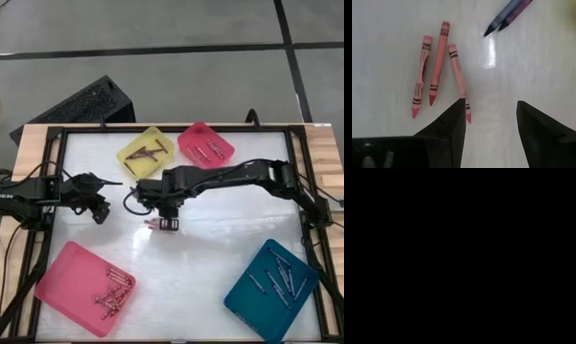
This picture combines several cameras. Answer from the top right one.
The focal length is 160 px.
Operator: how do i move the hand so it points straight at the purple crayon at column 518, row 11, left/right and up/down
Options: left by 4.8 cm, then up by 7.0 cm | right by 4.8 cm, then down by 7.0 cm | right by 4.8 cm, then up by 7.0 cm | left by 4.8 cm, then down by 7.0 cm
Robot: right by 4.8 cm, then up by 7.0 cm
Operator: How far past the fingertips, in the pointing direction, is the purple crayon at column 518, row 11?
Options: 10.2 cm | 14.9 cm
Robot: 14.9 cm
